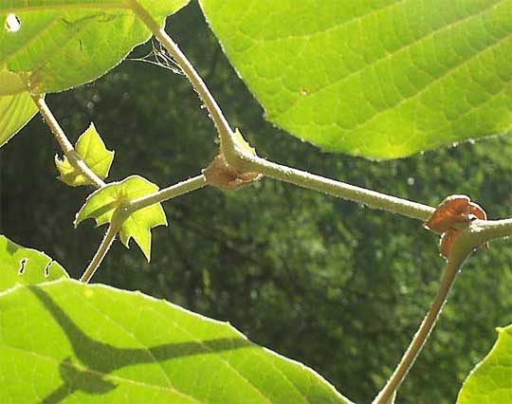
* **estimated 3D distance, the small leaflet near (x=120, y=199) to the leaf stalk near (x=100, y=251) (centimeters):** 2
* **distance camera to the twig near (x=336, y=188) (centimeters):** 37
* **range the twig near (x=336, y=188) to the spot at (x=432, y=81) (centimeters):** 4
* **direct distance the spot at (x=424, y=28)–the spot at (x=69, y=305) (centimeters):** 12
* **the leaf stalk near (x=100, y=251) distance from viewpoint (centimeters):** 44
